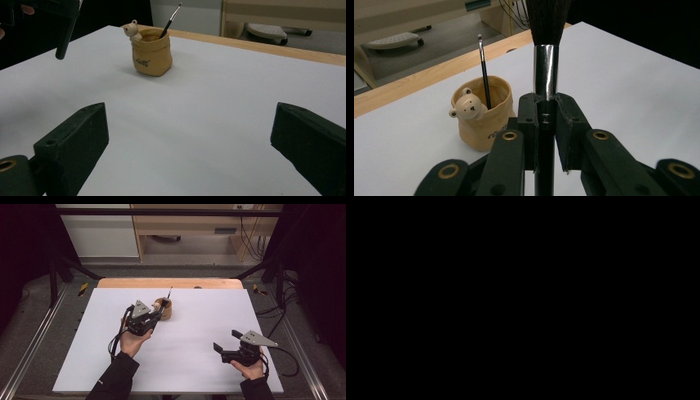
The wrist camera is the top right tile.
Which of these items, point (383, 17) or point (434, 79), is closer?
point (434, 79)

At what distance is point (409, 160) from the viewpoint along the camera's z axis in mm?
247

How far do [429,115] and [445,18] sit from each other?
4.046ft

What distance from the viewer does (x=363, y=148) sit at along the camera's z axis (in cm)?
26.1

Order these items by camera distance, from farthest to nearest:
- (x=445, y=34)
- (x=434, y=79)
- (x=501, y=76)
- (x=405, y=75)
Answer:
(x=445, y=34) → (x=405, y=75) → (x=434, y=79) → (x=501, y=76)

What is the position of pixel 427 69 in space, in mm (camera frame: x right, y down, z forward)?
(-240, -68, 425)

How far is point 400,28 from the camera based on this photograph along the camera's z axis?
1.150 m

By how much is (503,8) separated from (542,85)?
165.6cm

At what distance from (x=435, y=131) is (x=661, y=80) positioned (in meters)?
0.434

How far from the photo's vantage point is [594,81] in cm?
35.9

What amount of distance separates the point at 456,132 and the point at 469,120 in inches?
3.62

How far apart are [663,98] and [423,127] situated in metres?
0.422

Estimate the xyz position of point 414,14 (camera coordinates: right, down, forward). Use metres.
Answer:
(-0.739, -0.550, 1.153)

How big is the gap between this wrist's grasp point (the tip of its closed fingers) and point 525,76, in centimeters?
26.3

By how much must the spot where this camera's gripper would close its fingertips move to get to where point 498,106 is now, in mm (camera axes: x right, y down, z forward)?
(-44, 3, 102)

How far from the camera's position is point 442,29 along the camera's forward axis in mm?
1893

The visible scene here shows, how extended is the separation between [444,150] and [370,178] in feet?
0.304

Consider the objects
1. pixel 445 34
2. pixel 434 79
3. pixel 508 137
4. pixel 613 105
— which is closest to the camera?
pixel 508 137

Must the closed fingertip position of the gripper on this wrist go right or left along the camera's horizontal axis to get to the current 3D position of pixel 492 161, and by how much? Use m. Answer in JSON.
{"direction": "left", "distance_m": 0.021}

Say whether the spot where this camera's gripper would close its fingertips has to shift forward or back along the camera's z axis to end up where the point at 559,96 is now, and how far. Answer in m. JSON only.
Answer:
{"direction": "back", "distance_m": 0.025}

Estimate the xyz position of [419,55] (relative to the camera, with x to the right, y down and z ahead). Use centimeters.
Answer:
(-95.4, -38.1, 155.9)

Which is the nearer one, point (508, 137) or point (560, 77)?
point (508, 137)

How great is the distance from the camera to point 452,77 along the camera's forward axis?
371mm

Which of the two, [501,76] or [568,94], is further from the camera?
[501,76]

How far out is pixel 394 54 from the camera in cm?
157.9

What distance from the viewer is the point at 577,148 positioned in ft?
0.247

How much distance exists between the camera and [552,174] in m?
0.092
